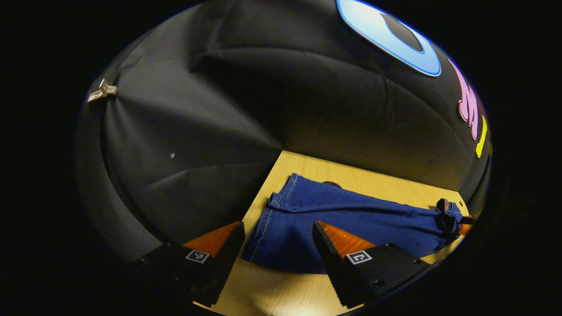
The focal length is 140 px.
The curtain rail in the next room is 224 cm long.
Please tell me the depth of the spot at pixel <196, 87> as seen from the camera. Measure in cm.
25.2 cm
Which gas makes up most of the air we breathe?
Nitrogen makes up most of the air, at about 78 percent.
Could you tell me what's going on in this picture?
A wide-angle view from a gripper shows its two open jaws above a dark blue denim garment lying on a light wooden surface, with black fabric hung behind it.
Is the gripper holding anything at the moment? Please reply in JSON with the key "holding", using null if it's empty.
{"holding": null}
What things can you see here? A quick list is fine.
A dark blue denim garment, a light wooden surface, black fabric, a metal clip, some colourful shapes on the fabric, and two black and orange gripper jaws.
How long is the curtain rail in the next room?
The curtain rail in the next room is 224 cm long.
